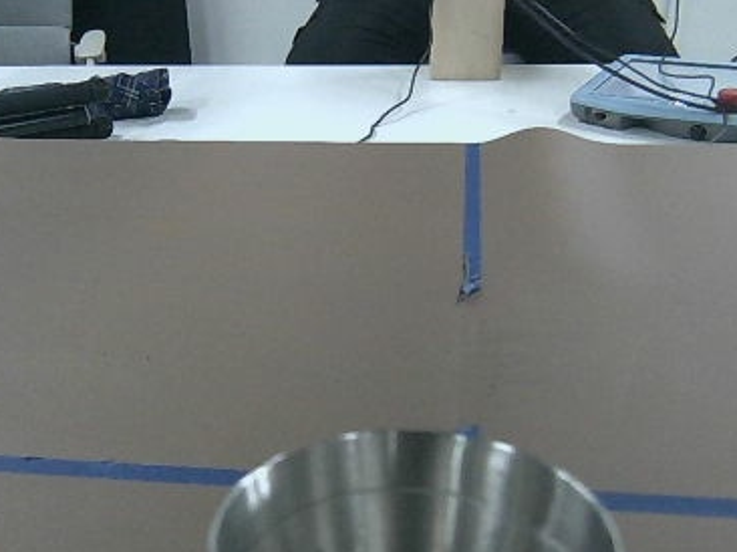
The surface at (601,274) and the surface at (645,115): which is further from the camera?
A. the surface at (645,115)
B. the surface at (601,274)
A.

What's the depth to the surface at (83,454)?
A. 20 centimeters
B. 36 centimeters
B.

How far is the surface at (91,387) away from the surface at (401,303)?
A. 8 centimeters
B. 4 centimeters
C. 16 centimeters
C.

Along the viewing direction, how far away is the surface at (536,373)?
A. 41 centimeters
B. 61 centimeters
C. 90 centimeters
A.

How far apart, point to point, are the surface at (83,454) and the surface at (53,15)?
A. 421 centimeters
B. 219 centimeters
B.

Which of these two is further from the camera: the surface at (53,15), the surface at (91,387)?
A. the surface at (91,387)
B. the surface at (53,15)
B.

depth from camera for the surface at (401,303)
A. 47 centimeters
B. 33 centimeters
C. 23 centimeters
A.

